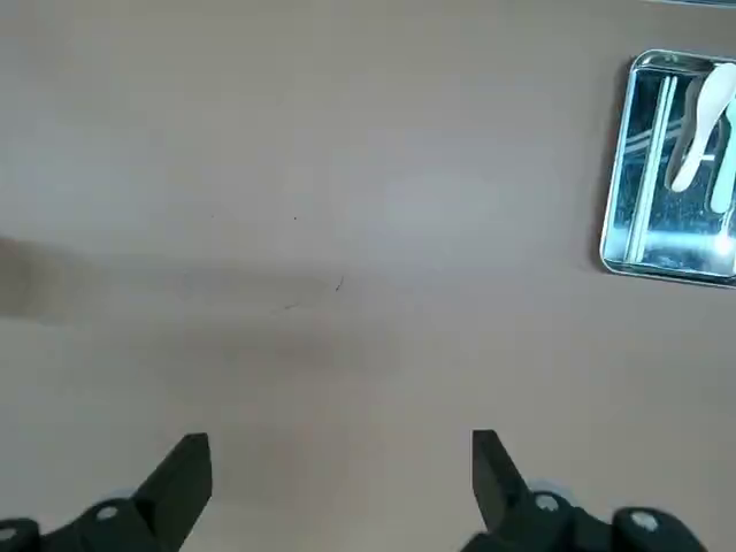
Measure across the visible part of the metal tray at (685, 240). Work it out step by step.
Actual span ≈ 27.2 cm
Opposite edges: (666, 278), (692, 54)
Span in pixels = √((692 - 666)² + (278 - 54)²) = 226 px
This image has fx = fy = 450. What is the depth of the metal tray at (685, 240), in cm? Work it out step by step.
Distance = focal length · actual span / span in pixels = 450 · 27.2 / 226 = 54.2 cm
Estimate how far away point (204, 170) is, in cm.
55.1
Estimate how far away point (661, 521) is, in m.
0.088
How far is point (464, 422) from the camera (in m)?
0.575
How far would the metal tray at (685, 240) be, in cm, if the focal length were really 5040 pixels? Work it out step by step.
Distance = focal length · actual span / span in pixels = 5040 · 27.2 / 226 = 606.6 cm
